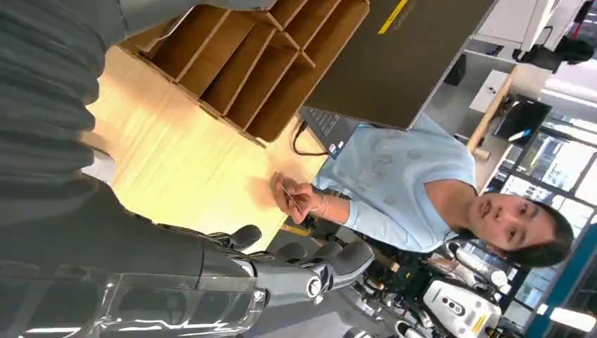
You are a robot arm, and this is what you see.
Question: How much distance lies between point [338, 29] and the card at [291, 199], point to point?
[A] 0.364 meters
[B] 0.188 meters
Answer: A

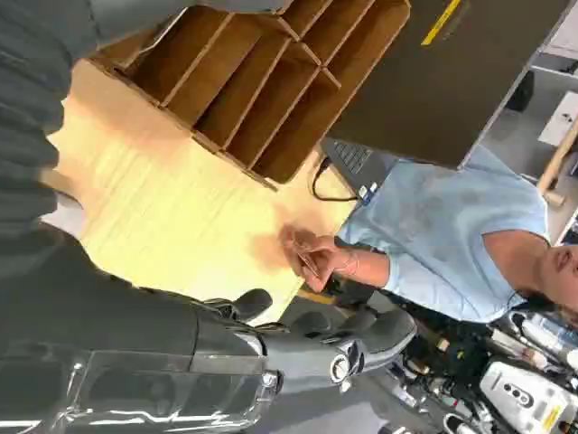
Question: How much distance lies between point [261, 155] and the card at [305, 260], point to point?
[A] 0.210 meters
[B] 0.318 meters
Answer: B

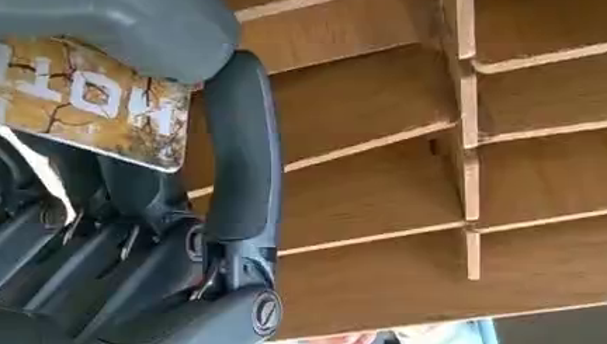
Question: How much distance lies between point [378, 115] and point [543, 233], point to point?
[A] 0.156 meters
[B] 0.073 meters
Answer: B

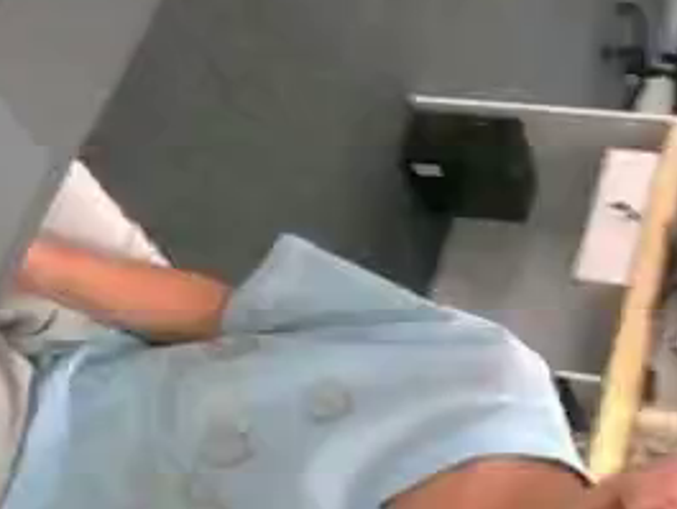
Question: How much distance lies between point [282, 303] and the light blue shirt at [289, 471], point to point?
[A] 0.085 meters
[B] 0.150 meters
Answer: B

